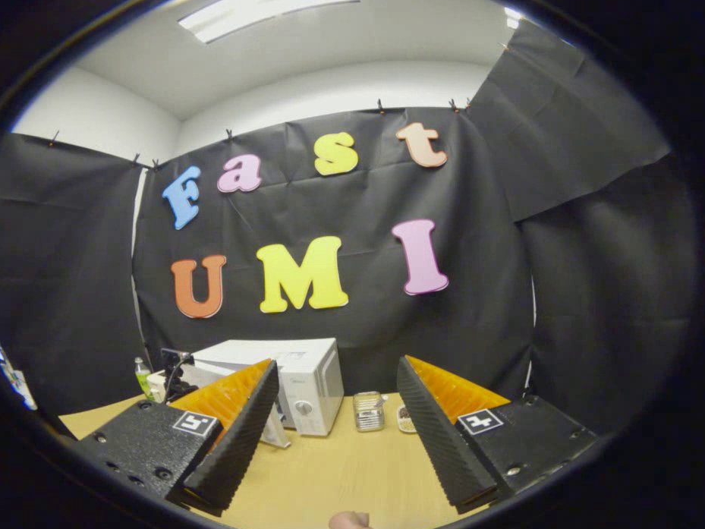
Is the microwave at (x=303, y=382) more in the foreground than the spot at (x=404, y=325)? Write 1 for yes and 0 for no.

1

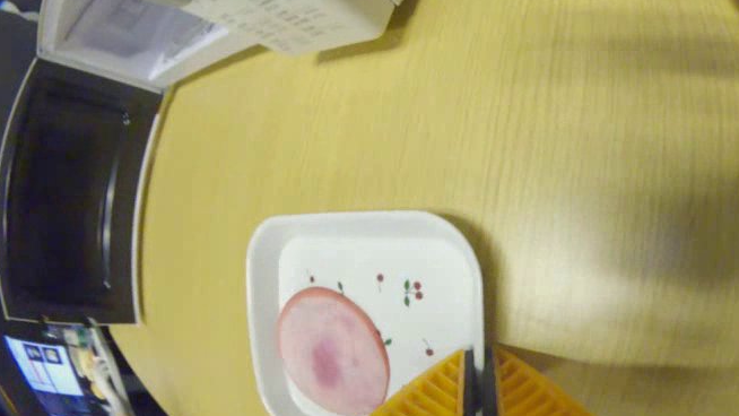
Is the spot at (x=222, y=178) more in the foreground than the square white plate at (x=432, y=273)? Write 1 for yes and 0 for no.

0

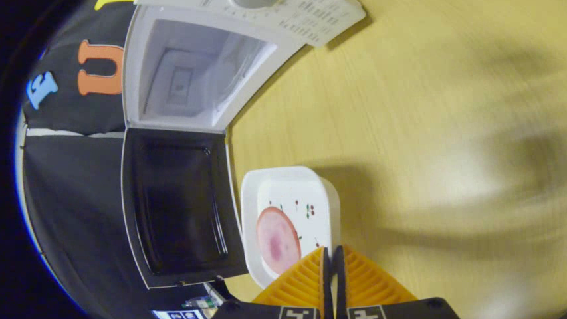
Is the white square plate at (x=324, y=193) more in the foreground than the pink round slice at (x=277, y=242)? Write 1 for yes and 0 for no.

1

